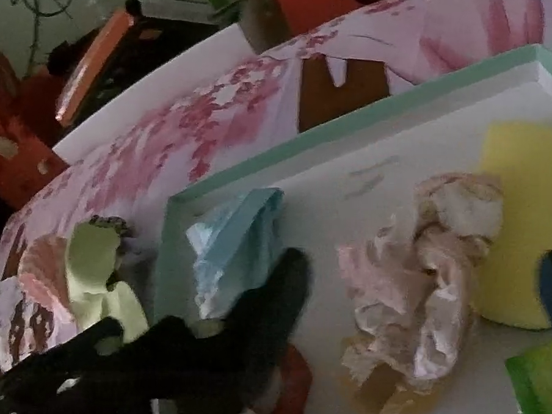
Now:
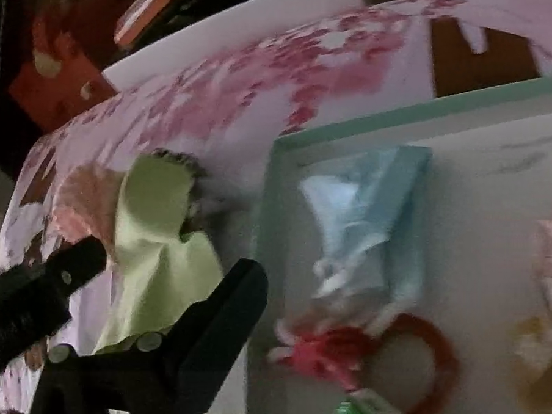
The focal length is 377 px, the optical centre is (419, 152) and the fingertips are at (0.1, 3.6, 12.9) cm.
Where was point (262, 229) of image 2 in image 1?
[162, 272]
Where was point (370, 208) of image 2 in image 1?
[211, 249]
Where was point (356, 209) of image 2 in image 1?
[206, 250]
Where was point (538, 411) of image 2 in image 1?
out of view
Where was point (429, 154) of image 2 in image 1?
[278, 192]
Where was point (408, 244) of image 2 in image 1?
[256, 273]
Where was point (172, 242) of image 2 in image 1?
[105, 292]
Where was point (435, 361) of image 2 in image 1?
[282, 373]
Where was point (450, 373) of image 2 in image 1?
[294, 383]
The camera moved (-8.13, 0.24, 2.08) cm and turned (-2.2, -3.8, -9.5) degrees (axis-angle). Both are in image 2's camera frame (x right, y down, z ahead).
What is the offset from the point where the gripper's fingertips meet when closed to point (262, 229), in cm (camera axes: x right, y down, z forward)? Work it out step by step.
Same point in image 1: (162, 272)
Lens distortion: too large to triangulate
Depth by eye ≈ 19.3 cm
Right of the camera ≈ -8.7 cm
Down from the camera ≈ 4.2 cm
Offset = (right, down, depth) - fingertips = (-8.7, 4.2, 19.3) - (0.1, 3.6, 12.9) = (-8.8, 0.6, 6.4) cm
Would closing now pinch that exact spot? no
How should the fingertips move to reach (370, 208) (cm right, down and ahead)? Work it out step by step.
Same point in image 1: (211, 249)
Lens distortion: too large to triangulate
Depth by eye ≈ 15.6 cm
Right of the camera = (x - centre x) × depth / focal length = (370 - 419) × 15.6 / 377 = -2.0 cm
Down from the camera = (y - centre y) × depth / focal length = (208 - 152) × 15.6 / 377 = 2.3 cm
Offset = (right, down, depth) - fingertips = (-2.0, 2.3, 15.6) - (0.1, 3.6, 12.9) = (-2.1, -1.3, 2.7) cm
Would closing now pinch that exact spot? no
